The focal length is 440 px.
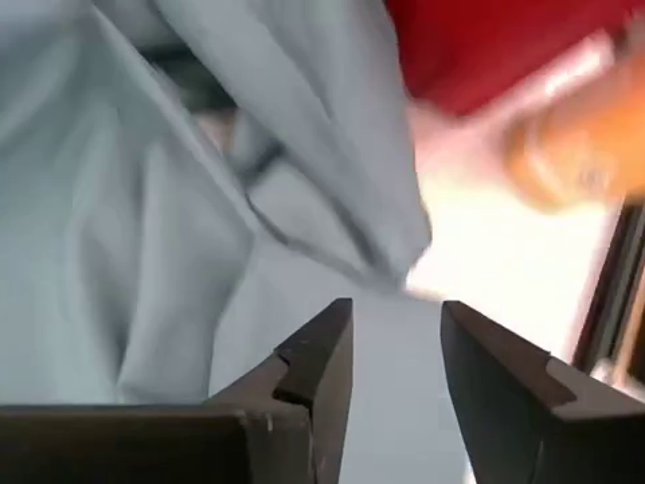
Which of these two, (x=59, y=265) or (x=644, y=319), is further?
(x=644, y=319)

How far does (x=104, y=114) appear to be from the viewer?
0.736 ft

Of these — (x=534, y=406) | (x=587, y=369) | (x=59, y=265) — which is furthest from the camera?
(x=587, y=369)

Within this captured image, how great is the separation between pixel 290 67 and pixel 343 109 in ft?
0.108

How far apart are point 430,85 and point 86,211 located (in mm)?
199

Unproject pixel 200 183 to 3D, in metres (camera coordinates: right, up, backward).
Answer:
(-0.063, 0.031, -0.234)

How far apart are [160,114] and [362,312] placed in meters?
0.152

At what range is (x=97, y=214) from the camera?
0.216 metres

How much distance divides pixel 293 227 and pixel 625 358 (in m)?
0.257

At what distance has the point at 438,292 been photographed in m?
0.273

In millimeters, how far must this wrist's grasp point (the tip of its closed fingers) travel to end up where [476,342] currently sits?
29

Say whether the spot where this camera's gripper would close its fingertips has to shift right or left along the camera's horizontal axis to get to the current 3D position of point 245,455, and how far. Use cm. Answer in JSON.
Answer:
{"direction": "left", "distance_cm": 2.5}

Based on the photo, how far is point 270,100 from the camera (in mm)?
227

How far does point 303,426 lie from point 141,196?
7.67 inches

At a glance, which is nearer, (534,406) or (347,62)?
(534,406)

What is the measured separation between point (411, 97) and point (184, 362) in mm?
207

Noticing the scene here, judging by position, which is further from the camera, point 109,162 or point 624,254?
point 624,254

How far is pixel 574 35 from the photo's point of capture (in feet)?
0.637

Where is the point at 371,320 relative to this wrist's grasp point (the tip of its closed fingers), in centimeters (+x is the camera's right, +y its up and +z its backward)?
(1.0, -2.7, -14.4)

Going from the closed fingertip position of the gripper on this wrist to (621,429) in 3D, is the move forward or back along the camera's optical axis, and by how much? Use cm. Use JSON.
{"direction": "back", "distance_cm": 6.4}

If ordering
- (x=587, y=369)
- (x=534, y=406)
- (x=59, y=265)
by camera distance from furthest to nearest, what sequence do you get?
1. (x=587, y=369)
2. (x=59, y=265)
3. (x=534, y=406)

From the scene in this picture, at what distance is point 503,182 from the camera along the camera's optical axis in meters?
0.306

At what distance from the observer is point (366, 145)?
0.230m

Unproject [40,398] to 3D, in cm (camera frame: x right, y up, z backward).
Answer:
(-12.1, -6.8, -19.6)

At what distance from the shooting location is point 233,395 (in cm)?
6.2

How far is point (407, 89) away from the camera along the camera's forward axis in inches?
10.83

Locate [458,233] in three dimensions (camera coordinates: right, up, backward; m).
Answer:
(0.091, 0.006, -0.286)
